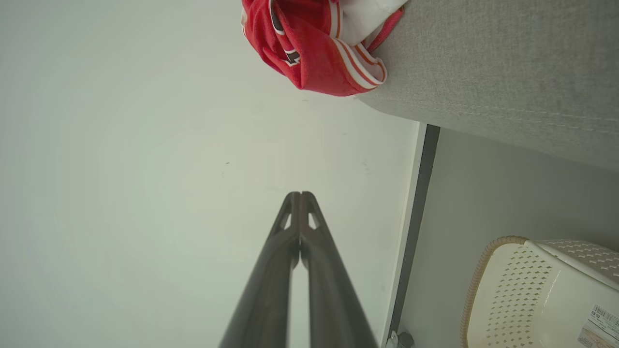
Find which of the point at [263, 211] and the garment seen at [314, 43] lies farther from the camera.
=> point at [263, 211]
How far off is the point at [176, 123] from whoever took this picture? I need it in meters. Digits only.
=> 0.566
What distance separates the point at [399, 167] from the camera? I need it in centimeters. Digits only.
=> 68.6
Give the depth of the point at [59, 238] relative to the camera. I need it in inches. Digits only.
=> 25.8
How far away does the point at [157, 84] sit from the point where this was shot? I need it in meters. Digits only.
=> 0.524
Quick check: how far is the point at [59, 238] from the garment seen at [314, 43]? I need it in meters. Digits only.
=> 0.908
